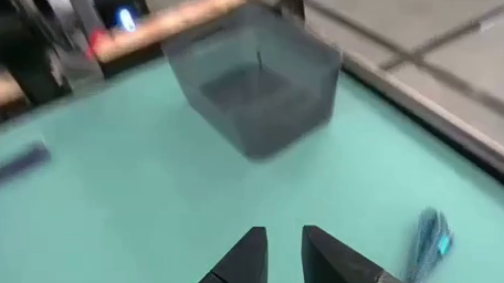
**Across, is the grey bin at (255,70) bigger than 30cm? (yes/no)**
No.

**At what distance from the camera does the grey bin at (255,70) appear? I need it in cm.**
51.6cm.

